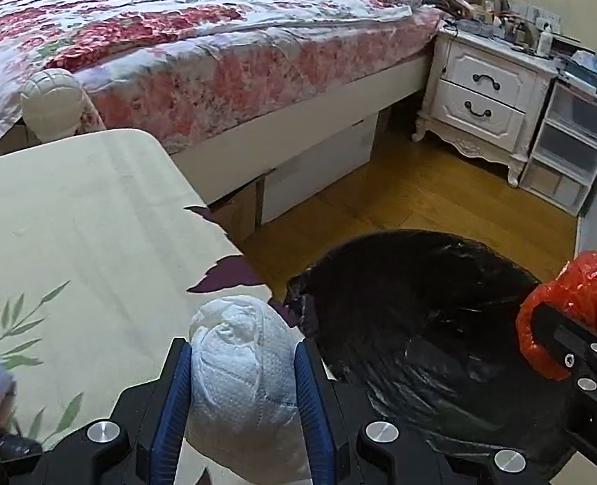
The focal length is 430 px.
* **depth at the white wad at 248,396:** 10.3 cm
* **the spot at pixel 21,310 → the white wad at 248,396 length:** 16.7 cm
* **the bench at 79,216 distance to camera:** 26.3 cm
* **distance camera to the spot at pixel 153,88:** 64.8 cm
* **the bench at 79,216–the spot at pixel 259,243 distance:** 96.6 cm
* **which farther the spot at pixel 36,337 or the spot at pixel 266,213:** The spot at pixel 266,213
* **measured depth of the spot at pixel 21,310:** 19.6 cm
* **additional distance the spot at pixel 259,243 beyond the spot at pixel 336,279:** 85.6 cm
